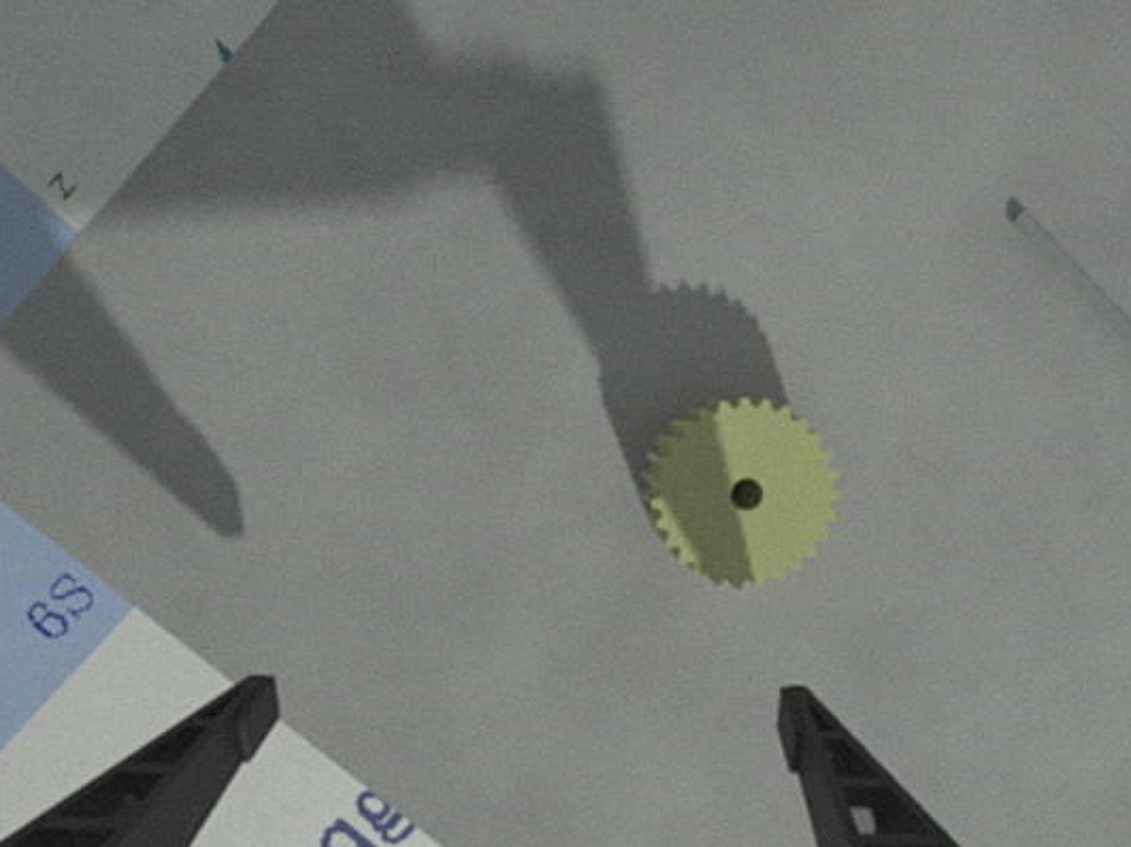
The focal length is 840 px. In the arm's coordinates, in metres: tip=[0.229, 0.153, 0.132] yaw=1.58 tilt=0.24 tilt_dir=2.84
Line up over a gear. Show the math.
Gear: pixel (767, 503)
Spot straight below the gripper: (533, 654)
Offset right in the image: about 0.053 m
Offset up in the image: about 0.042 m
Image right, in the arm's axes = (cos(yaw), sin(yaw)) = (cos(1.58), sin(1.58)) = (-0.009, 1.000)
Image up, in the arm's axes = (-sin(yaw), cos(yaw)) = (-1.000, -0.009)
Move = offset right * image right + offset up * image up = 0.053 * (-0.009, 1.000) + 0.042 * (-1.000, -0.009) = (-0.042, 0.053) m
Goal = tip + move = (0.229, 0.153) + (-0.042, 0.053) = (0.187, 0.206) m
Distance to move = sqrt((-0.042)^2 + 0.053^2) = 0.068 m
Lined up before moving (within 0.02 m)? 0.068 >= 0.02, so no
